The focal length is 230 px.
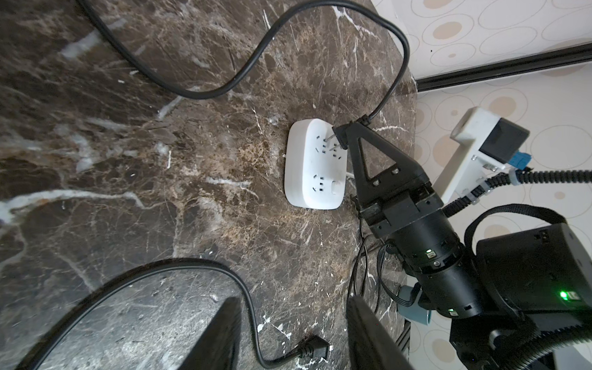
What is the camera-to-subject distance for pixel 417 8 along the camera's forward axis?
1.636 feet

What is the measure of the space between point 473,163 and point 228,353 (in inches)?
9.58

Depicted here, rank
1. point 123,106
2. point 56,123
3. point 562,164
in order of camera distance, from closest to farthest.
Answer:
point 56,123, point 123,106, point 562,164

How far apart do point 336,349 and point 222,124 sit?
14.61 inches

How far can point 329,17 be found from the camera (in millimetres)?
325

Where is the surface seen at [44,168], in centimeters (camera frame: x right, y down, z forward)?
(-13.2, -0.8, 12.0)

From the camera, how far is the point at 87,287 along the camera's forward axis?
13.7 centimetres

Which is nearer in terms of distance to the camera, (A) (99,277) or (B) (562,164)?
(A) (99,277)

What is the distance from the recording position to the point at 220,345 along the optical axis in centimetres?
7.0

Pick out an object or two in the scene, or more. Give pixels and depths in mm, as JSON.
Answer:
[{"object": "white socket block", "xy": [314, 171], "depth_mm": 260}]

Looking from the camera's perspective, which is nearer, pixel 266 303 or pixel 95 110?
pixel 95 110

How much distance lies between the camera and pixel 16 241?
0.114m

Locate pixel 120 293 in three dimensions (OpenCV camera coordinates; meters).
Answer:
(-0.113, 0.065, 0.150)

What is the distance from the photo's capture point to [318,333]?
339 mm

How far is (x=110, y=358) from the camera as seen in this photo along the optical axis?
14.8cm

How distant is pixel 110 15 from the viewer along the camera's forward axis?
137 millimetres

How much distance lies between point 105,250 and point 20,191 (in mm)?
50

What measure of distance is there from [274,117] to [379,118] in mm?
318
